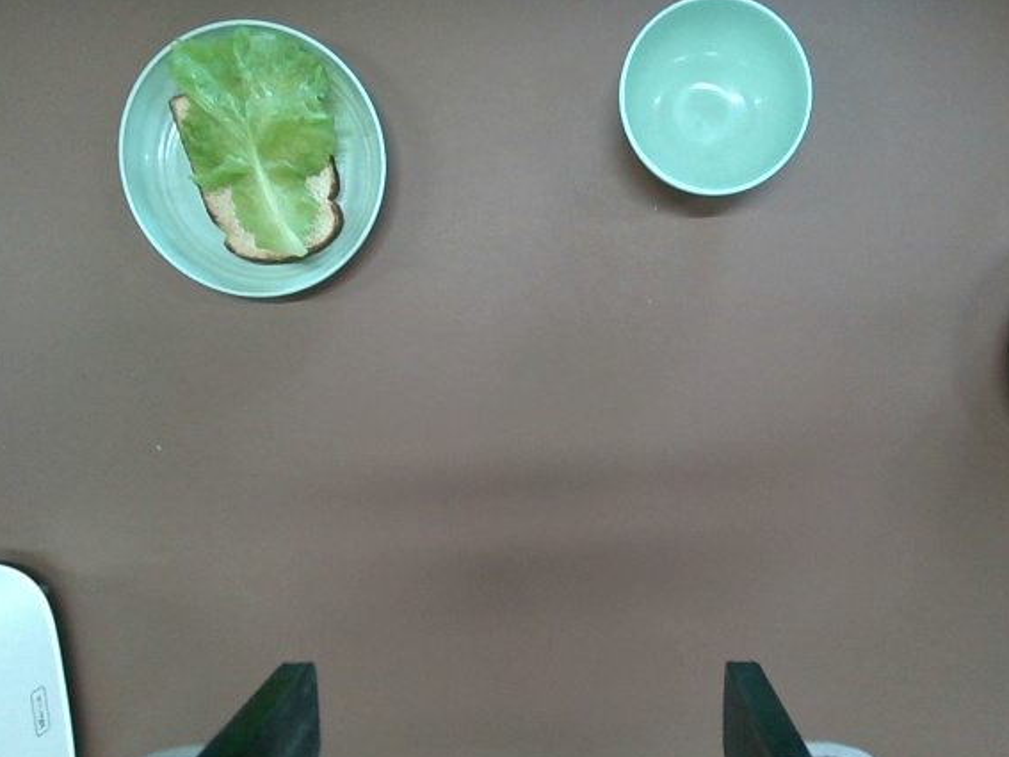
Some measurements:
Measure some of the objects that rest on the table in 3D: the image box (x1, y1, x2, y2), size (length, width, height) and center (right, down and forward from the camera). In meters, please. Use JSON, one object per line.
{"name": "green plate", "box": [119, 20, 386, 297], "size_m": [0.200, 0.198, 0.019], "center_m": [-0.190, -0.165, 0.555]}

